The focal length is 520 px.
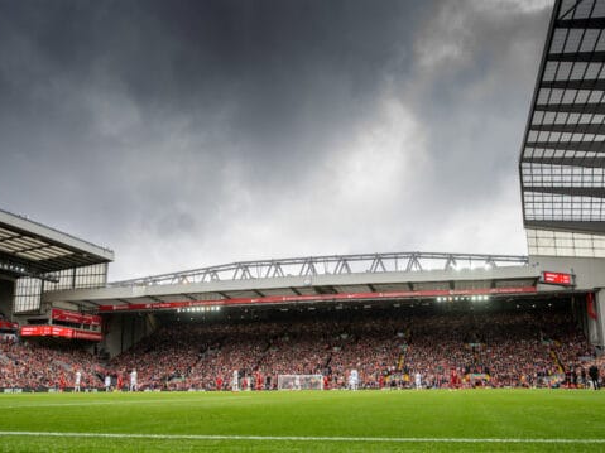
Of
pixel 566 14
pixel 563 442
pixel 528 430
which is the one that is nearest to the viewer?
pixel 563 442

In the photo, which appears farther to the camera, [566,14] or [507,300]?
[507,300]

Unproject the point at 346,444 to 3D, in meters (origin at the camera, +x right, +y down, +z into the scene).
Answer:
(0.41, 2.02, 4.76)

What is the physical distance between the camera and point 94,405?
12858mm

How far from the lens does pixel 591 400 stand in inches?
500

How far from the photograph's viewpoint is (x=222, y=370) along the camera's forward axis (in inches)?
2088

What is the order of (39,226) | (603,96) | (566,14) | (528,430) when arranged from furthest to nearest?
(39,226) > (603,96) > (566,14) > (528,430)

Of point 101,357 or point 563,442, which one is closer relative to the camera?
point 563,442

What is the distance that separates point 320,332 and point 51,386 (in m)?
27.0

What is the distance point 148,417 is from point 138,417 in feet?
0.57

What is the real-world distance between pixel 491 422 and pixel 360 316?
173ft

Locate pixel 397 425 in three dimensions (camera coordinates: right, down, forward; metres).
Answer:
(1.22, 2.56, 6.60)

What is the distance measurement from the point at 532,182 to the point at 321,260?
67.5 ft

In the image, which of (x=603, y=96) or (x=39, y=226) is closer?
(x=603, y=96)

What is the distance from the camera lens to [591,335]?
4500 cm

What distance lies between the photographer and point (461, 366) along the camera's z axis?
152ft

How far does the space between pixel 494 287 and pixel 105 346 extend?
43351 millimetres

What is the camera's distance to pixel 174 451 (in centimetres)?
450

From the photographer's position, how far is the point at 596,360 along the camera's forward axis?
41.6 m

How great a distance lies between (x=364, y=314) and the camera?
59033 millimetres

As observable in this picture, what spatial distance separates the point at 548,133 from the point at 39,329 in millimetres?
49057

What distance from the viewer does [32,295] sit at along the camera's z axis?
2380 inches

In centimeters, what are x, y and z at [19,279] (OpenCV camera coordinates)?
(-3317, 623, 6073)
